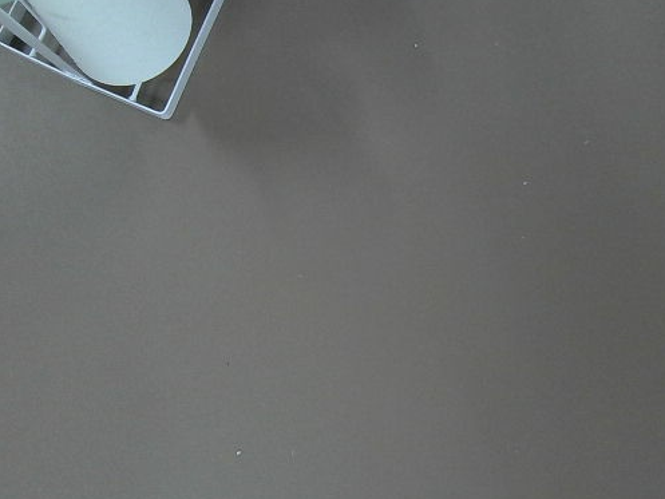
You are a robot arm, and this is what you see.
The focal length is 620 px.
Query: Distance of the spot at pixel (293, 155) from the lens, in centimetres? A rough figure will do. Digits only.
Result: 45
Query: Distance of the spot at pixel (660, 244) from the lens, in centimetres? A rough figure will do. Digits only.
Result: 44
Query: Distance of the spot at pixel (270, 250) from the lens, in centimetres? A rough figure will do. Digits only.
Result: 45
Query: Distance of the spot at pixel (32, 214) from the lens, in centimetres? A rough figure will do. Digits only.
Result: 46
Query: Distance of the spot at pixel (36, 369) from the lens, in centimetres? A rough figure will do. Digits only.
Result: 45
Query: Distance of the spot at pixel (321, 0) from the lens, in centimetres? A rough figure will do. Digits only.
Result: 46
